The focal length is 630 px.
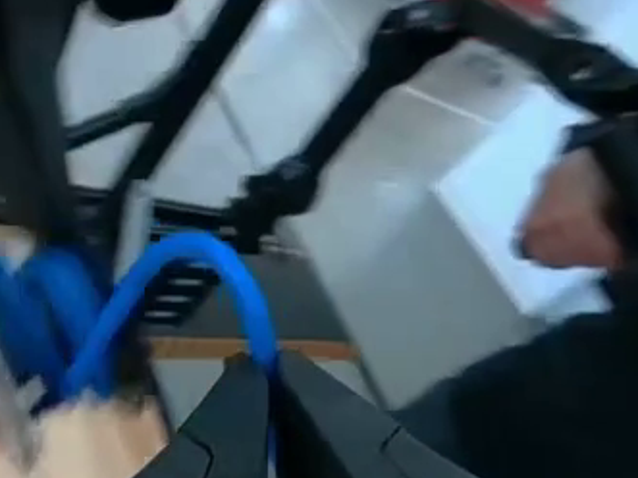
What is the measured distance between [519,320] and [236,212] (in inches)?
106.70

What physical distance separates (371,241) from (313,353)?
0.994m

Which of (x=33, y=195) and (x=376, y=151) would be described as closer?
(x=33, y=195)

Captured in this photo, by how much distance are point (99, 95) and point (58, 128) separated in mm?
2474

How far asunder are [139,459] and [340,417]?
0.608m

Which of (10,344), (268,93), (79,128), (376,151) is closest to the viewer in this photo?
(10,344)

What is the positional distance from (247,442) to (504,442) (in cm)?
79.8

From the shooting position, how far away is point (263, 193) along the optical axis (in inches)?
36.19

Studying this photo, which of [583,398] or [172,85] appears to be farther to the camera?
[583,398]

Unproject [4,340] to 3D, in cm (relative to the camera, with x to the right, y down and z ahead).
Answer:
(-8.0, 2.6, 14.8)

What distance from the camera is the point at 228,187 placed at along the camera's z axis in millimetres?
2587

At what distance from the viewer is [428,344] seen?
2.726m

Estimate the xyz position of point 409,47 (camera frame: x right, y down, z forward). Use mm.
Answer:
(100, -221, 762)

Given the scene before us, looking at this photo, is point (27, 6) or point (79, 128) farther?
point (79, 128)

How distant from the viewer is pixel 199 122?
279.3cm

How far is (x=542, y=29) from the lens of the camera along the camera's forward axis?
60.8cm

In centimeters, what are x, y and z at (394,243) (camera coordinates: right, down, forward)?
(34.9, 2.7, 316.6)

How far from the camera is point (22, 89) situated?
161 mm

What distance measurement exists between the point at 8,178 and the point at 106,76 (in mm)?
2632

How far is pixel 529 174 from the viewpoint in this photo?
3.537m

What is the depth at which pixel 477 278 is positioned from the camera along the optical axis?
11.254 ft

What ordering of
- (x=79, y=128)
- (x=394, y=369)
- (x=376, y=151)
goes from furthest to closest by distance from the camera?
(x=376, y=151)
(x=394, y=369)
(x=79, y=128)

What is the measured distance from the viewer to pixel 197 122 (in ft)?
9.118
